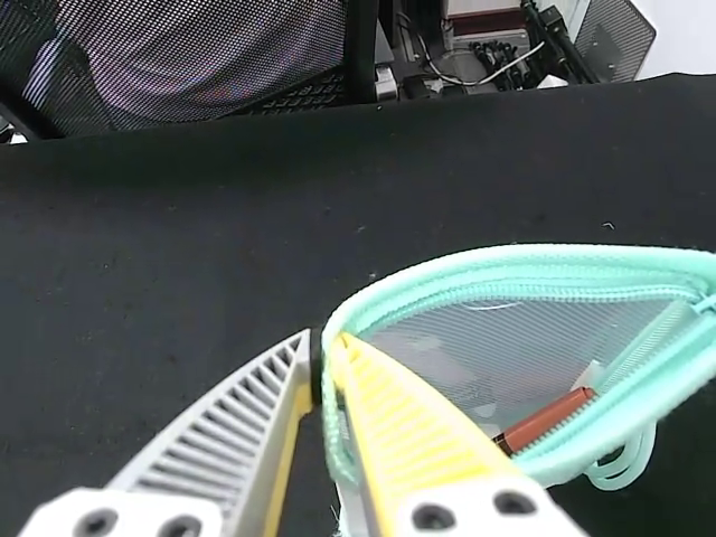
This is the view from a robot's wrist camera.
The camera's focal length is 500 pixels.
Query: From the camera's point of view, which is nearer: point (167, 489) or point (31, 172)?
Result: Point (167, 489).
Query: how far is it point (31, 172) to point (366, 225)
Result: 33.0 centimeters.
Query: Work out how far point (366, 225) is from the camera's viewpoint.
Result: 40.1 centimeters.
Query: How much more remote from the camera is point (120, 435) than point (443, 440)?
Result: 25.0 centimeters.
